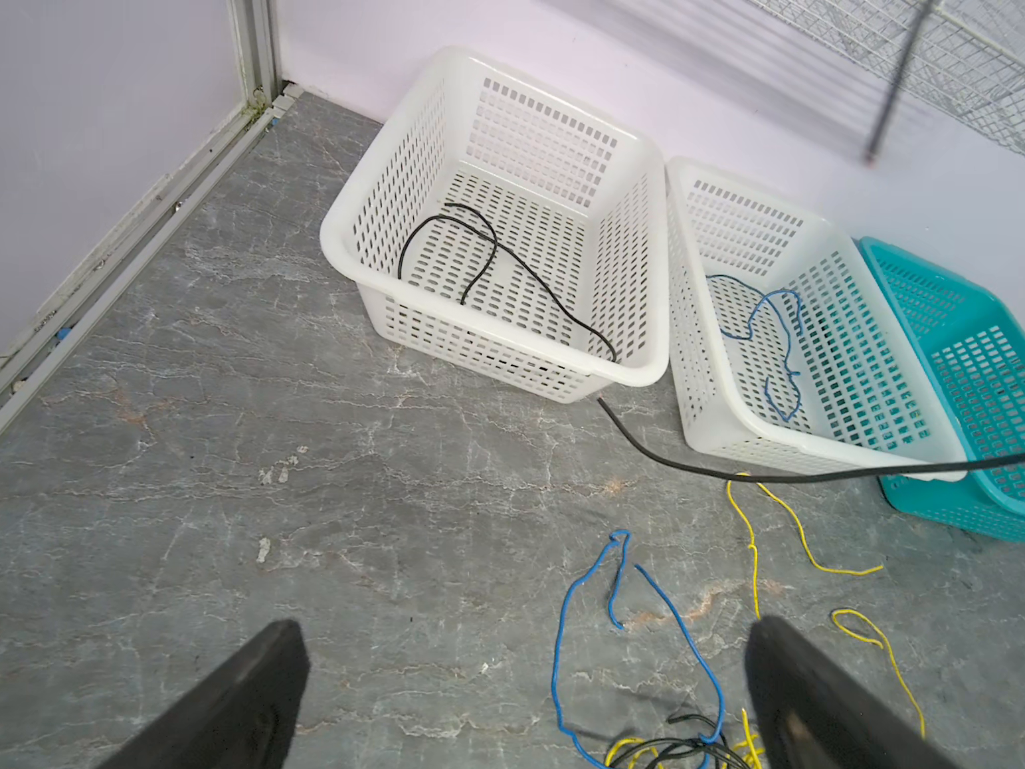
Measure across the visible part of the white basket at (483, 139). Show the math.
True span ~ 26.5 cm
Opposite edges: (357, 166), (666, 293)
Span in pixels = sqrt((666 - 357)**2 + (293 - 166)**2) = 334 px
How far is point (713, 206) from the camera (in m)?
0.556
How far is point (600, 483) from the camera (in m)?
0.395
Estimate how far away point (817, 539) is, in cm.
44.5
